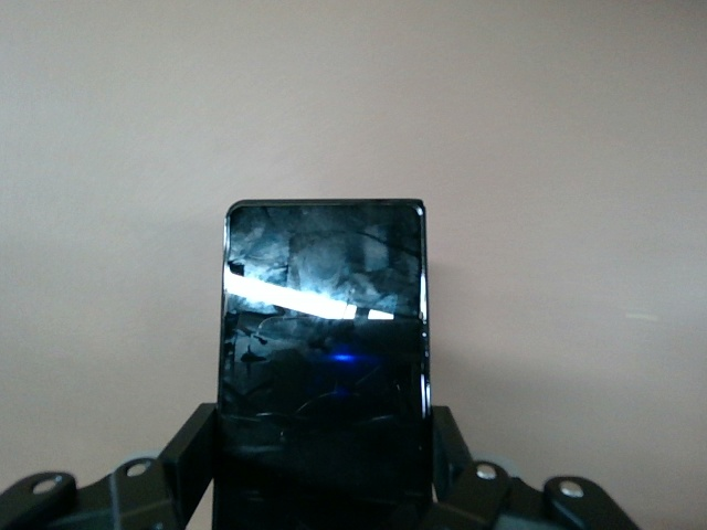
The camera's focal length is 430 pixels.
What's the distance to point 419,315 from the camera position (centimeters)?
14
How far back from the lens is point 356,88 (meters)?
0.24
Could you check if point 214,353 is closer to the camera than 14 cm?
No.
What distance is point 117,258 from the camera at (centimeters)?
23
